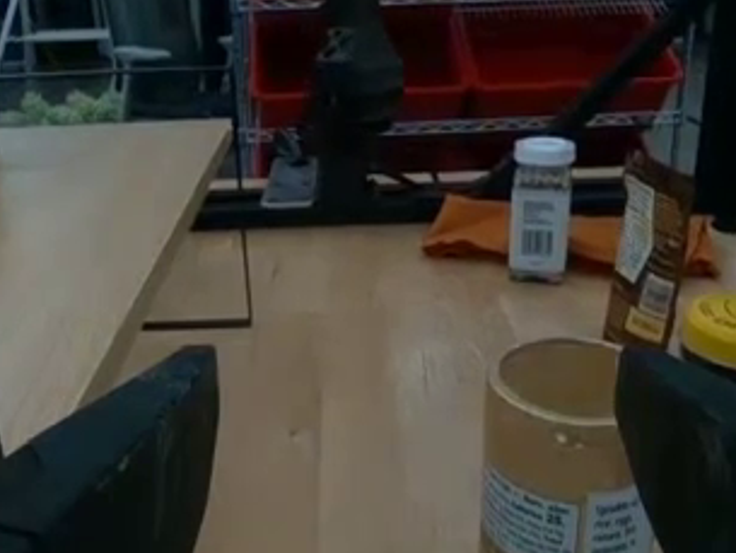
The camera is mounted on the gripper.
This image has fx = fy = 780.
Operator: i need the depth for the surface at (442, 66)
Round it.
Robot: 214 centimetres or so.
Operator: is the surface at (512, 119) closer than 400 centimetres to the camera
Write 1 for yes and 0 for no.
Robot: 1
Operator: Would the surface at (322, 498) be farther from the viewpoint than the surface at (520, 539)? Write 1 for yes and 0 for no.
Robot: 1
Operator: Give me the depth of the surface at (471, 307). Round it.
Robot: Roughly 57 centimetres.
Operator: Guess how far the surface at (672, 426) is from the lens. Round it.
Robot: That's 9 centimetres.
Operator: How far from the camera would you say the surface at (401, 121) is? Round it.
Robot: About 205 centimetres.
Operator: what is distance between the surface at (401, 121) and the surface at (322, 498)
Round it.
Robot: My estimate is 176 centimetres.
